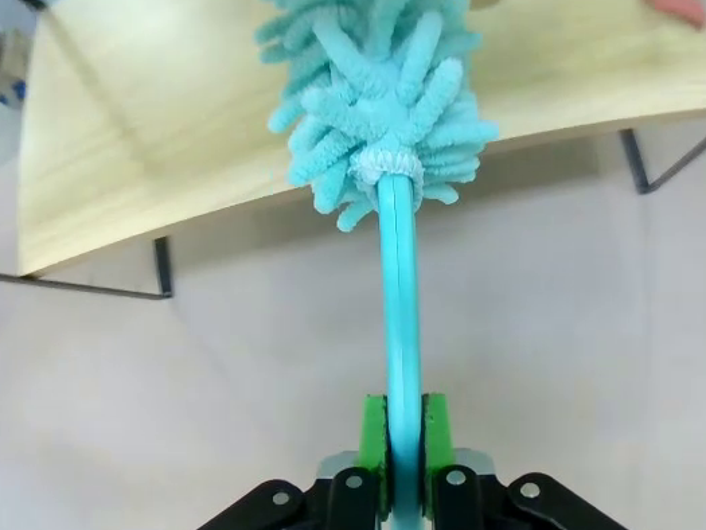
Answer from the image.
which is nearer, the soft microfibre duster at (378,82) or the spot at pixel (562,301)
the soft microfibre duster at (378,82)
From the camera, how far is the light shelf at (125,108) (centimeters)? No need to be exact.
roughly 24cm
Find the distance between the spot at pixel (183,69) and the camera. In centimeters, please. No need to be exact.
roughly 23cm
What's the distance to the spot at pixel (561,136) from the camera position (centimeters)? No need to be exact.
roughly 19cm
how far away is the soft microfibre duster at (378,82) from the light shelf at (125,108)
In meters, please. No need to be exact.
roughly 0.17m
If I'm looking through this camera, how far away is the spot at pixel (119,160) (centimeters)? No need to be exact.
roughly 23cm
